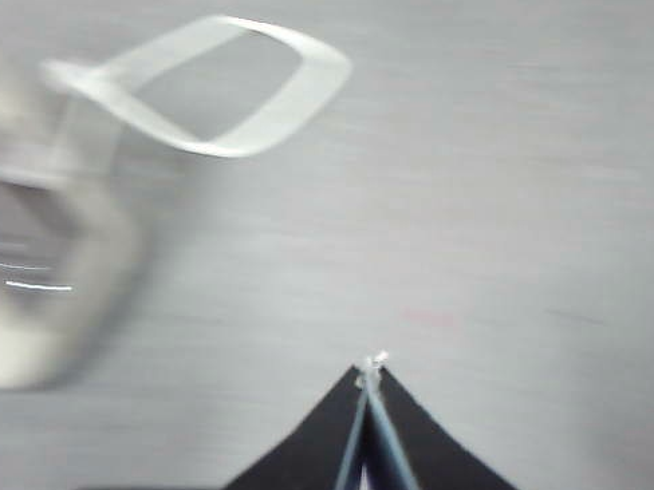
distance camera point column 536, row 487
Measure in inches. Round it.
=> 12 inches
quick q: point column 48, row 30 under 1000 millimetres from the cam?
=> yes
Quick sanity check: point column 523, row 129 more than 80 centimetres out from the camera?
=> no
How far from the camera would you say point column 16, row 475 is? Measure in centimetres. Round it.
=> 38 centimetres
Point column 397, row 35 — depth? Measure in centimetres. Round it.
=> 57 centimetres
